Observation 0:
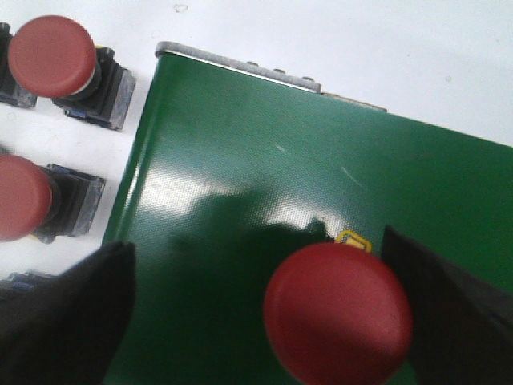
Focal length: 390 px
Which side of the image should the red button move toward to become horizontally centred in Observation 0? right
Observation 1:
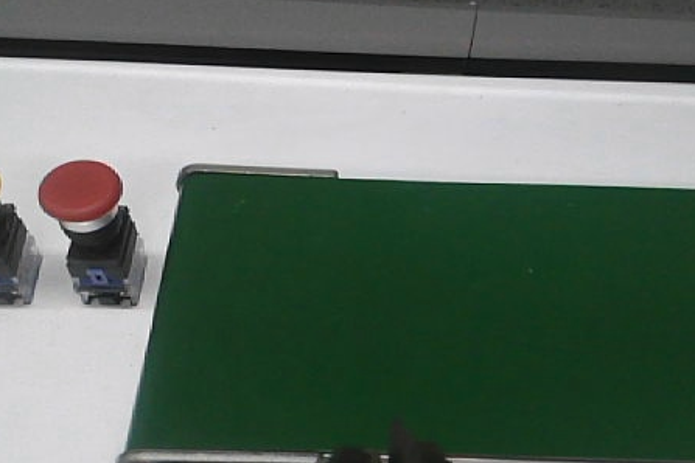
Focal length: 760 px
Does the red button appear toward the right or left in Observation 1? left
